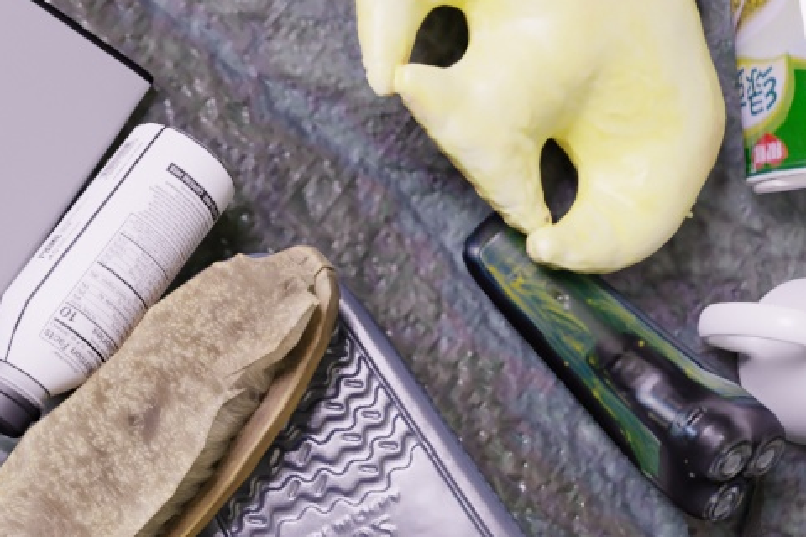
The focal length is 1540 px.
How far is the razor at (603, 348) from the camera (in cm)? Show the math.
Edges: (463, 242), (754, 487)
Real span across the view ≈ 15.0 cm
Apparent span = √((754 − 463)² + (487 − 242)²) = 380 px
Depth = focal length × real span / apparent span = 1540 × 15.0 / 380 = 60.8 cm
